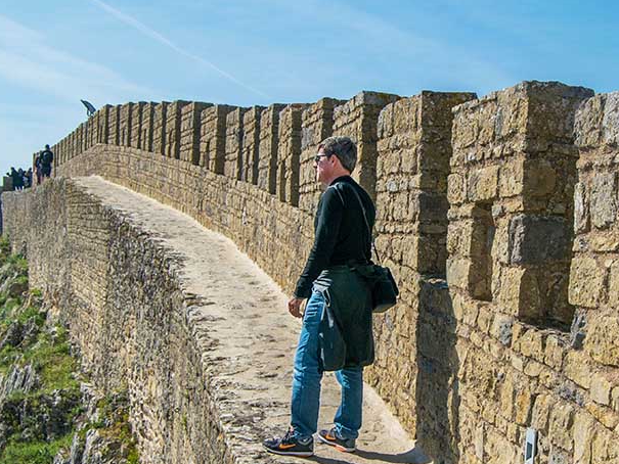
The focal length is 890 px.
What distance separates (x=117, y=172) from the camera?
21807mm

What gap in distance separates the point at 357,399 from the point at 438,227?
1.18m

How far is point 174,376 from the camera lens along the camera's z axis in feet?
28.5

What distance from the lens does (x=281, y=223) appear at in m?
9.56

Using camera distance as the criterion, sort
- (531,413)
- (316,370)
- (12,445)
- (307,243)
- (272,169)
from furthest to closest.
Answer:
(12,445) → (272,169) → (307,243) → (316,370) → (531,413)

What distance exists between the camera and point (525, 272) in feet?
13.2

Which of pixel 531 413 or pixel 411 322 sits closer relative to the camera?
pixel 531 413

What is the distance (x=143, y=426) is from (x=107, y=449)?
58 centimetres

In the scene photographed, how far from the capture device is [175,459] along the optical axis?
25.8 ft

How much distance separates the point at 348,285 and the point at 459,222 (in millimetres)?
722

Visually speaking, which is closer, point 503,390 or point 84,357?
point 503,390

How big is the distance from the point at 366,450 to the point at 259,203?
238 inches

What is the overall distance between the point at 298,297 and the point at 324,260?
298 mm

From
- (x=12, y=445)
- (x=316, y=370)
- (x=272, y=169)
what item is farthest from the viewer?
(x=12, y=445)

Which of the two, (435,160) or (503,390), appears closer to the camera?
(503,390)

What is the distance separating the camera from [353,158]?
17.1 ft

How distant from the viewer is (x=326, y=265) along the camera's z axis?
4951 millimetres

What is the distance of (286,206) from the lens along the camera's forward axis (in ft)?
30.8

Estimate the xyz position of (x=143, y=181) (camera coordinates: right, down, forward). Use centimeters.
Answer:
(-334, -102, 1902)

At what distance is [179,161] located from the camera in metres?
16.1

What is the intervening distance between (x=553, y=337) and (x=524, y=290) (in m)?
0.37

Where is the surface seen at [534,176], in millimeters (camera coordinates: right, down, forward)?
(1026, -257, 4001)

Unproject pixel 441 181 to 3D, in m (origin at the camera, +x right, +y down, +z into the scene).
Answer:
(0.83, -0.32, 5.55)
